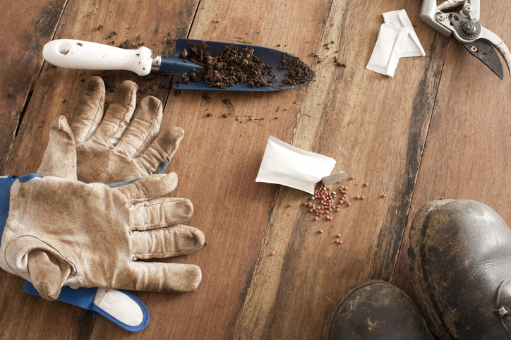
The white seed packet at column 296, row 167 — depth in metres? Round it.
0.41

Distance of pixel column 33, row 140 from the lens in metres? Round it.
0.42

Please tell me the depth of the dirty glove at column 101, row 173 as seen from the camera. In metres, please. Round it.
0.39

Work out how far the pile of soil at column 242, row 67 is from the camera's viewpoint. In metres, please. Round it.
0.42

